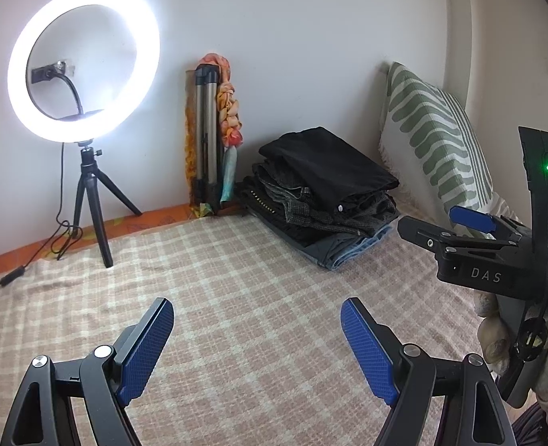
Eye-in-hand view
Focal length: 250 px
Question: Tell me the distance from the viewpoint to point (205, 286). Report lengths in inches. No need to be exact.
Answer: 13

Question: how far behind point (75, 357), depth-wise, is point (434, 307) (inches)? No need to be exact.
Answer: 5

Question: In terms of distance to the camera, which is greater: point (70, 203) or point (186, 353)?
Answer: point (70, 203)

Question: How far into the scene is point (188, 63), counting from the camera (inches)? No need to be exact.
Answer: 15

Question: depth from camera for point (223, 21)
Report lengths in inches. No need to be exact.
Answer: 14

